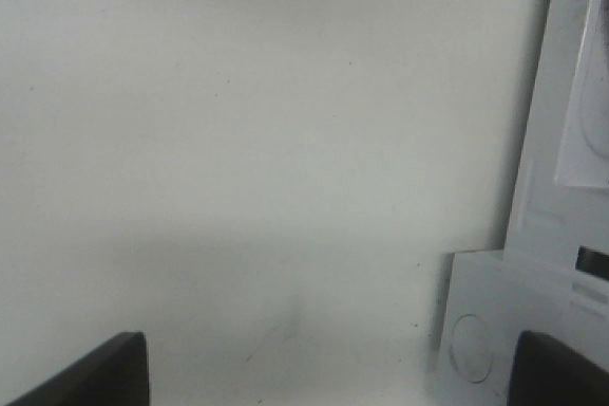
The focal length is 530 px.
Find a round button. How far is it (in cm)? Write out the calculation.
Position in the image: (470, 349)
Edge pixels: (471, 315), (471, 382)
Size in the image = 382 - 315 = 67 px
Actual size ≈ 3.6 cm
Distance from the camera = focal length × actual size / size in the image = 530 × 3.6 / 67 = 28.5 cm
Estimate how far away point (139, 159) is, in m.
0.254
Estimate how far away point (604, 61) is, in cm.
28.3
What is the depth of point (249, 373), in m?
0.298
